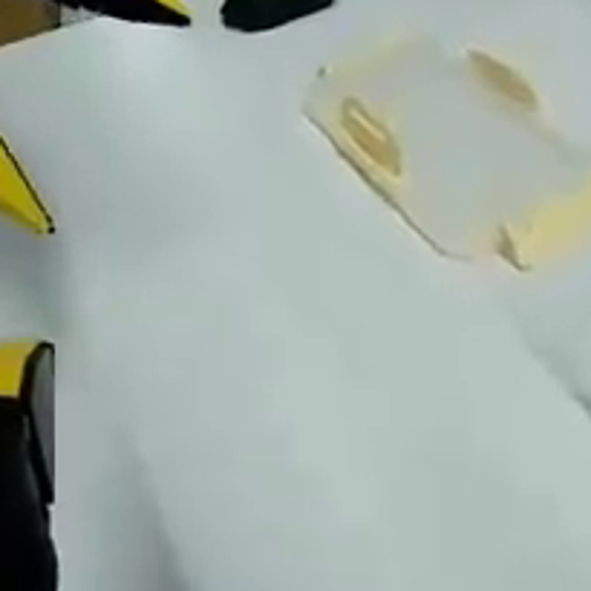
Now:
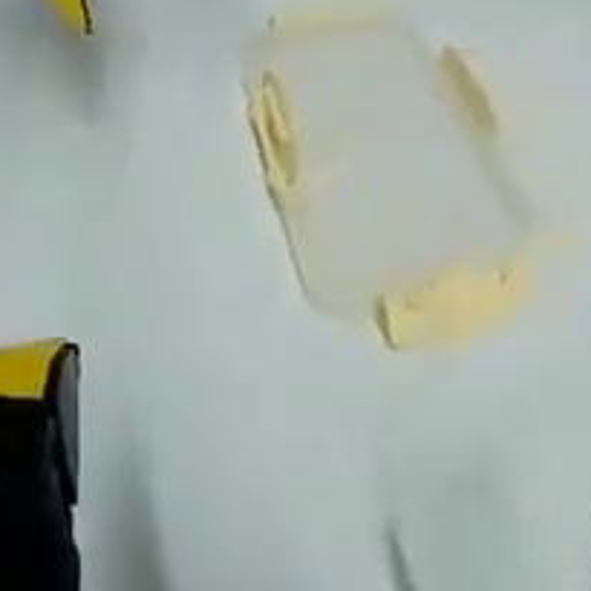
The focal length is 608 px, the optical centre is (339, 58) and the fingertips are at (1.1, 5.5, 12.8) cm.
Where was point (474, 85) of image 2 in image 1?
[507, 74]
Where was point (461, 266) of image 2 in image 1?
[543, 204]
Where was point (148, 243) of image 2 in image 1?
[292, 252]
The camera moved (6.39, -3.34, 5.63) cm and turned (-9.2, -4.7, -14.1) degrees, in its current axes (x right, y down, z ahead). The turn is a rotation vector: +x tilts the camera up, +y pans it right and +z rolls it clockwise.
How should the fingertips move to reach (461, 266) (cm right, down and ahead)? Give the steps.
Same point in image 1: (543, 204)
Lens distortion: noticeable, but triangulation still works here
Without the rotation = (543, 204) rotated by (9.2, 4.7, 14.1) degrees = (562, 158)
Parallax in y = 158 − 266 = -108 px
Pixels from centre = 158 − 58 = 100 px
Depth = (focal length × move down − pixels from centre × move ahead) / parallax = (608 × (-3.34) − 100 × 5.63) / (-108) = (-2030.72 − 563) / (-108) = -2593.72 / (-108) = 24.0 cm
Right of the camera ≈ 5.1 cm
Down from the camera ≈ 8.7 cm
From the fingertips = (right, down, depth) − fingertips = (5.1, 8.7, 24.0) − (1.1, 5.5, 12.8) = (4.0, 3.2, 11.2) cm
Between the fingers? no
